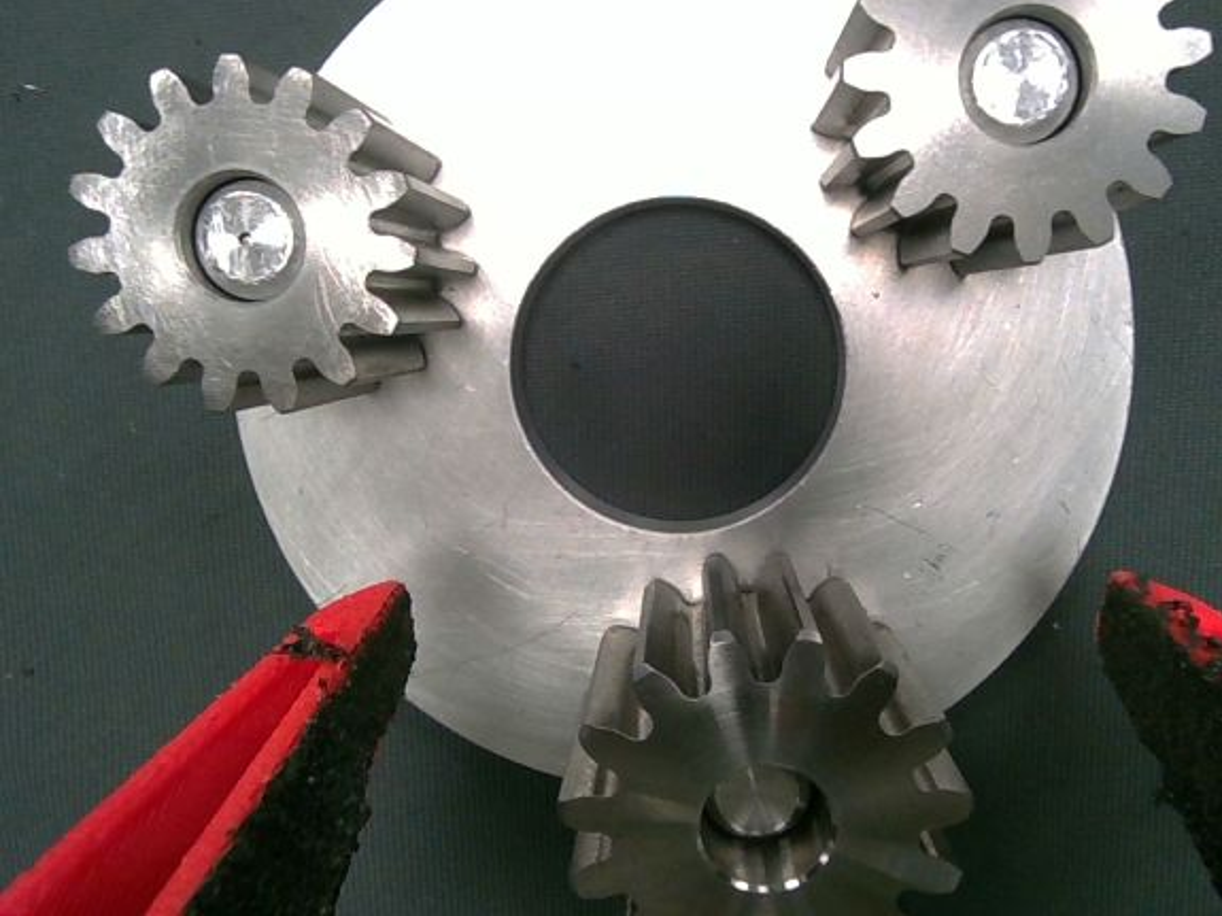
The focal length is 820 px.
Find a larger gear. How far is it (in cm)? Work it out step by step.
Position in the image: (764, 757)
Edge pixels: (579, 735), (951, 735)
Size in the image = 951 − 579 = 372 px
Actual size ≈ 4.5 cm
Depth = focal length × actual size ÷ size in the image = 820 × 4.5 ÷ 372 = 9.9 cm
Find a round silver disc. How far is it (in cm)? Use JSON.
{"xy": [980, 430], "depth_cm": 12.2}
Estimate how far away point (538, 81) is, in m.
0.119
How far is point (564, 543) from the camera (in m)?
0.127
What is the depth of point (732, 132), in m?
0.119
